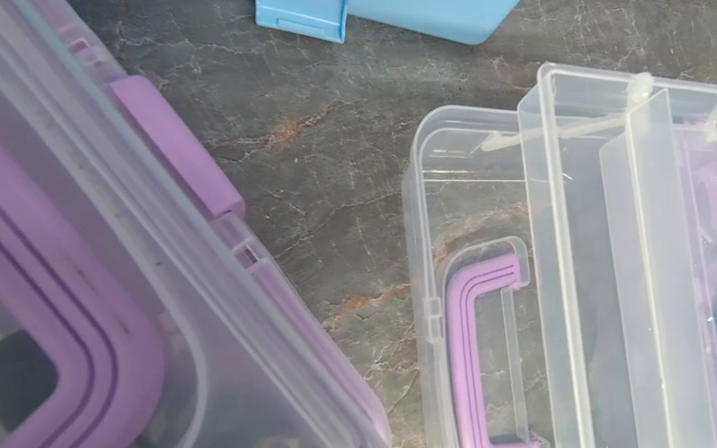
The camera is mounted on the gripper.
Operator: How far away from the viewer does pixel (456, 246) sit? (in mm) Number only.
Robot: 257
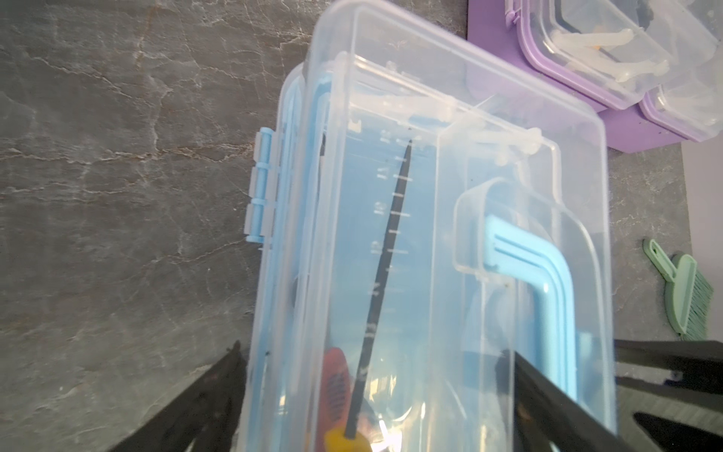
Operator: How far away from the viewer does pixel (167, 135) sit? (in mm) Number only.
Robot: 159
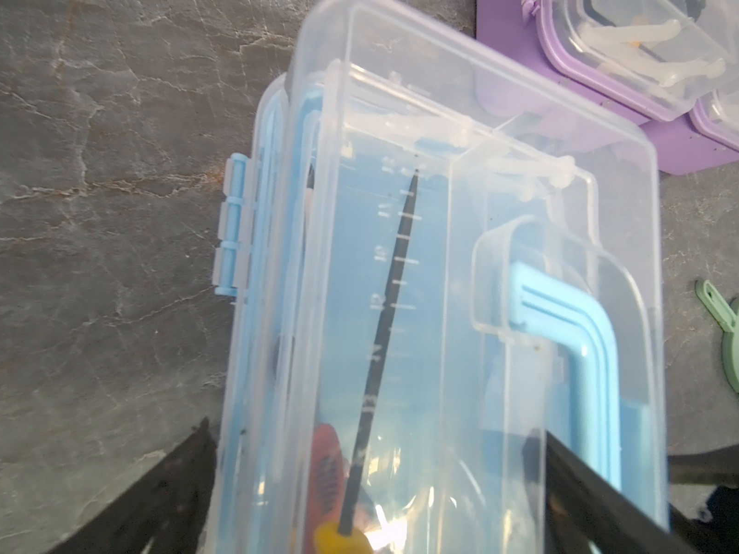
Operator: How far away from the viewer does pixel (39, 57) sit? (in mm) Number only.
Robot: 143
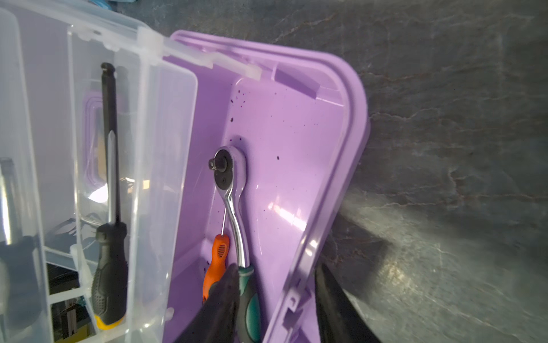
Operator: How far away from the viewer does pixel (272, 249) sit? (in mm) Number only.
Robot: 174
